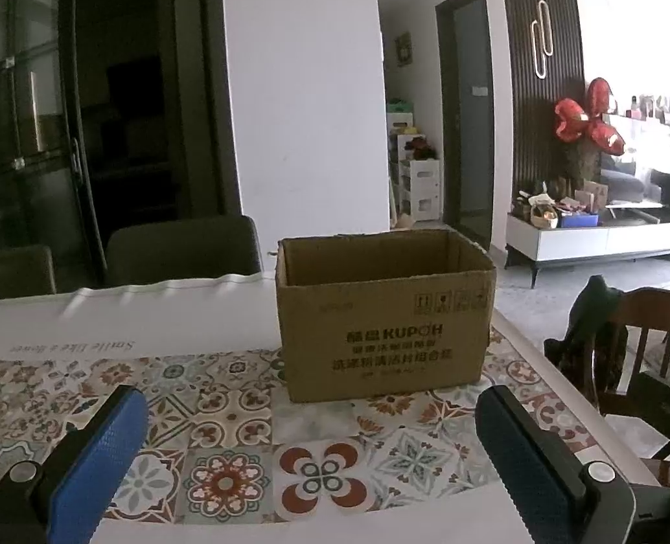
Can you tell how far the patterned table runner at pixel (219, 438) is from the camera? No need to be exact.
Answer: 39 centimeters
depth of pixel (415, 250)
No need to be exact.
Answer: 53 centimeters
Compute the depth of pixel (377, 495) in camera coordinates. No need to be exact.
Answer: 32 centimeters
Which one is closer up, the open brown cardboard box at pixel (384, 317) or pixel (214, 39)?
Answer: The open brown cardboard box at pixel (384, 317)
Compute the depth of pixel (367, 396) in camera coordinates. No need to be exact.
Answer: 44 centimeters
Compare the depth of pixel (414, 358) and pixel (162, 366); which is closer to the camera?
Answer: Pixel (414, 358)
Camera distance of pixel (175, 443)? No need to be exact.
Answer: 38 centimeters
